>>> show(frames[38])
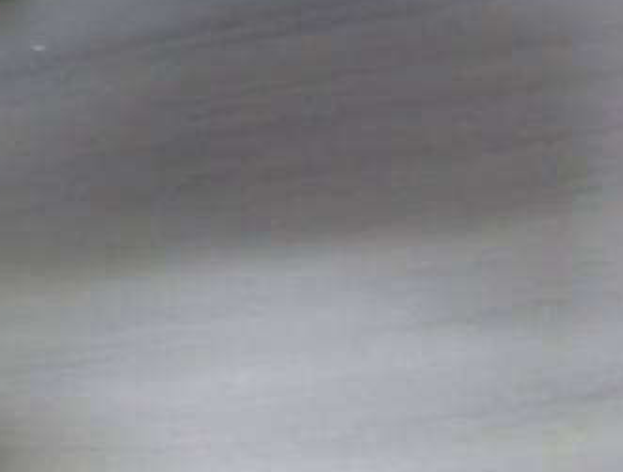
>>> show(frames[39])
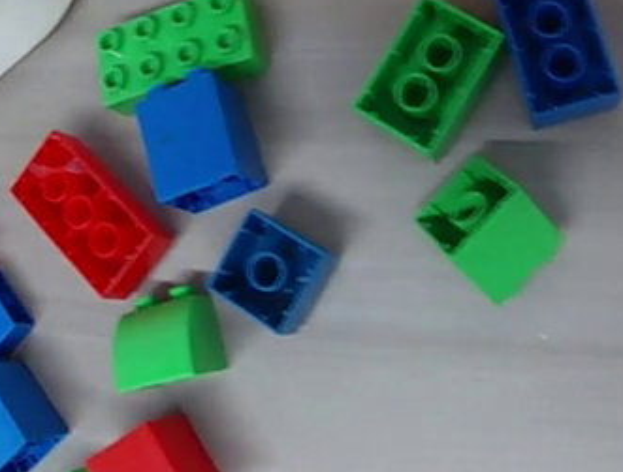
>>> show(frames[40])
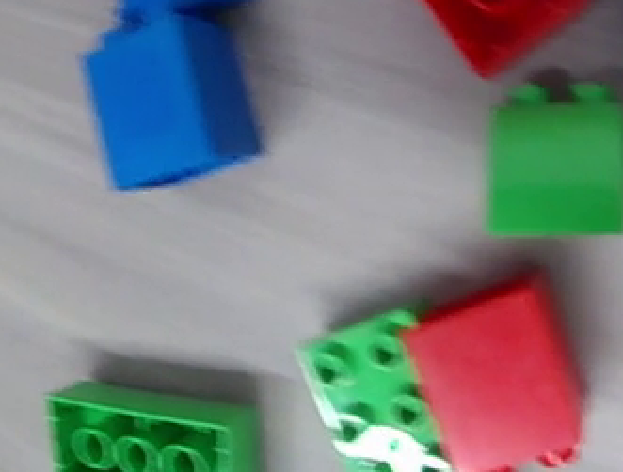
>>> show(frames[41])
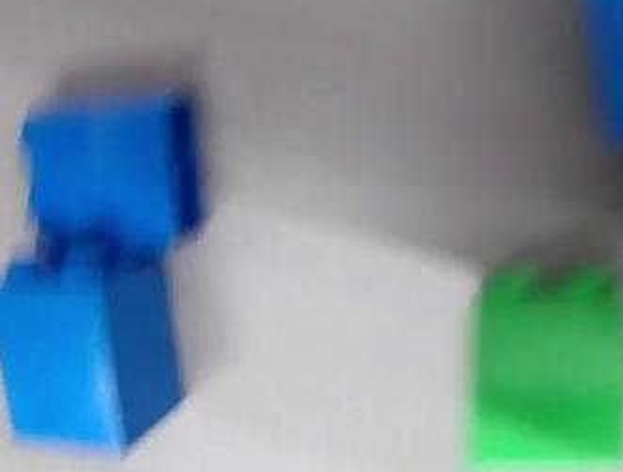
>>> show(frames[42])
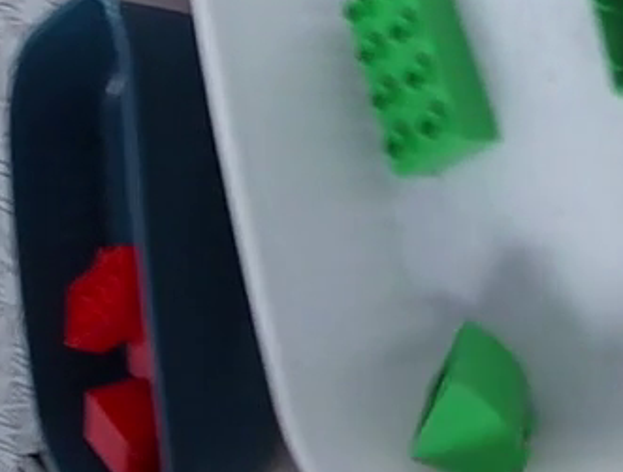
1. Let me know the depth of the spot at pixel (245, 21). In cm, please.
~25.3 cm
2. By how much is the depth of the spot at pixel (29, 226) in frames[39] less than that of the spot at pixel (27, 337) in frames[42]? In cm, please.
9.2 cm
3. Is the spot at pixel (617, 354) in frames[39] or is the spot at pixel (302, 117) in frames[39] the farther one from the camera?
the spot at pixel (302, 117) in frames[39]
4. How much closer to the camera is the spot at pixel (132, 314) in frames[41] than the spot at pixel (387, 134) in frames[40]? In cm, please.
3.6 cm
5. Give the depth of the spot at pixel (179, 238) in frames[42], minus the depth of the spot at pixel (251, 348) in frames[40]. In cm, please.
8.0 cm
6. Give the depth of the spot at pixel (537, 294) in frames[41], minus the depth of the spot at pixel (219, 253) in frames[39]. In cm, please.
-14.9 cm
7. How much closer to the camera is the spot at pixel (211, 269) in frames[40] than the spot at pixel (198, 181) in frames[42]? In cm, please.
8.6 cm
